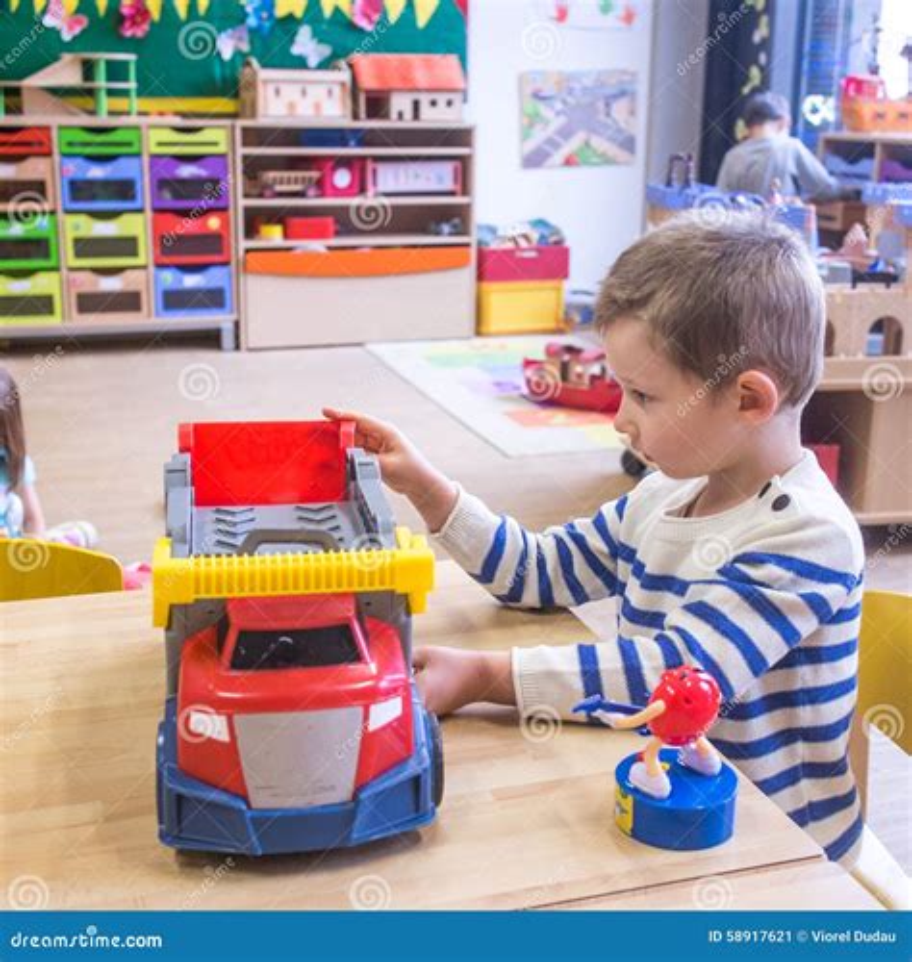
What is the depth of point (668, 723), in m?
0.67
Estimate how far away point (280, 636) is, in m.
0.65
